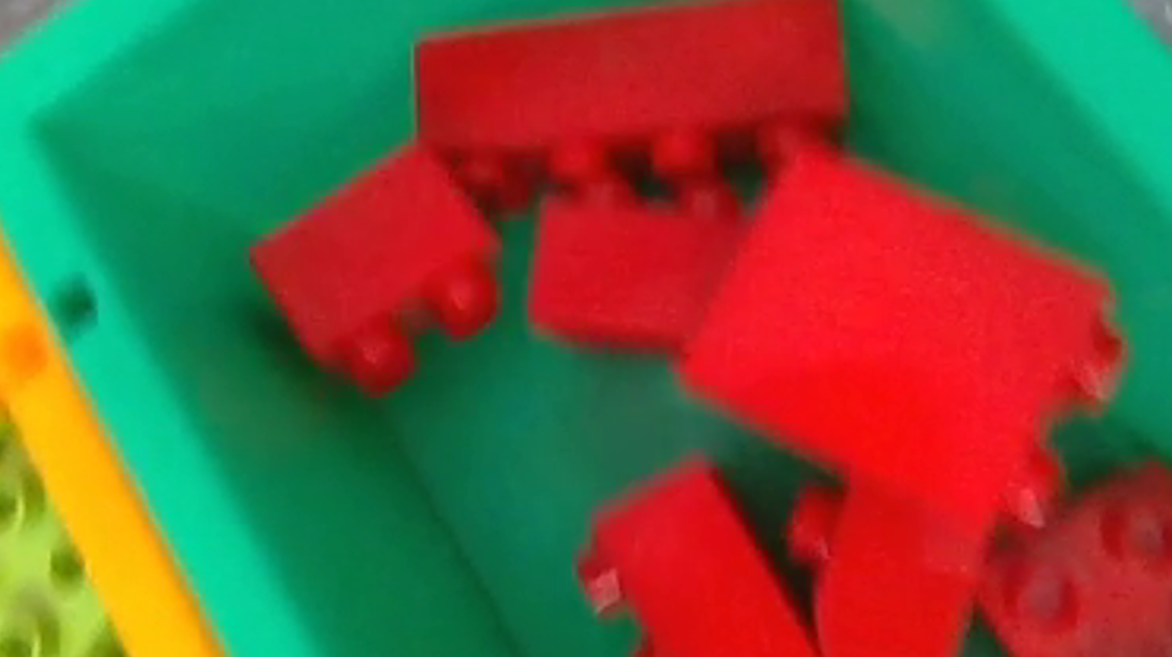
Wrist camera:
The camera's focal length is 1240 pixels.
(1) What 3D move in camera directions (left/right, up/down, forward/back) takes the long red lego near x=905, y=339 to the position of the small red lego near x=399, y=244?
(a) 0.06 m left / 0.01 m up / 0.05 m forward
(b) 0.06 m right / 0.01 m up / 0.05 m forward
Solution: a
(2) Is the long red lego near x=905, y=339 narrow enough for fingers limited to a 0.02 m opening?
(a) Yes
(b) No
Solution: b
